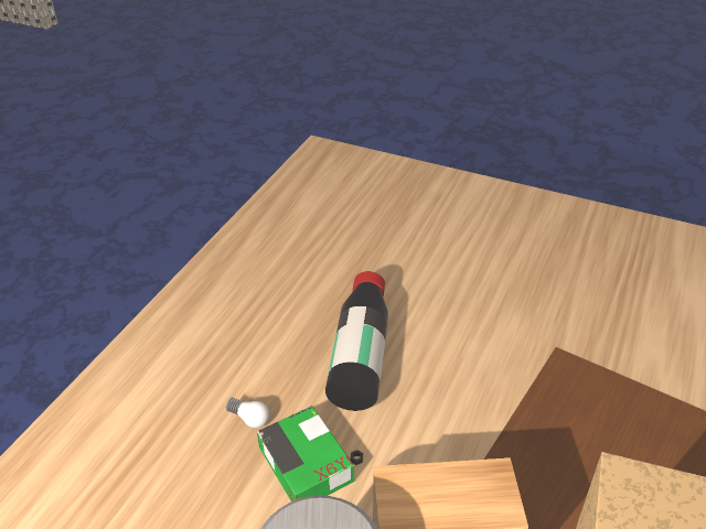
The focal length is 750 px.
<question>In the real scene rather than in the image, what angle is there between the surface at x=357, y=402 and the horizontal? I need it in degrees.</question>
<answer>90</answer>
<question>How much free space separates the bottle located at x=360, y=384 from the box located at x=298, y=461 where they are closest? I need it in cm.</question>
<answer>1.7</answer>
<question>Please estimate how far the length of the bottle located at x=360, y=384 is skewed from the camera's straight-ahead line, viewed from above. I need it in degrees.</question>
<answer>8</answer>
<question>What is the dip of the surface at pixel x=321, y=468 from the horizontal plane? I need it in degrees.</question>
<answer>0</answer>
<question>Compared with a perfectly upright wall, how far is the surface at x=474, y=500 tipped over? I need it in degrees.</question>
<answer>90</answer>
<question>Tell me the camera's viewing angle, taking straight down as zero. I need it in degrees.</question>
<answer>49</answer>
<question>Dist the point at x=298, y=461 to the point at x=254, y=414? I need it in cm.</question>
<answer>6.0</answer>
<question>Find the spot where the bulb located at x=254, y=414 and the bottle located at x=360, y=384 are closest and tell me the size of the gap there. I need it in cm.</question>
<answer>4.8</answer>
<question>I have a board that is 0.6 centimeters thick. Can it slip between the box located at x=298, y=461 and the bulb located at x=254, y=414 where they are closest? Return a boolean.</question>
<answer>true</answer>
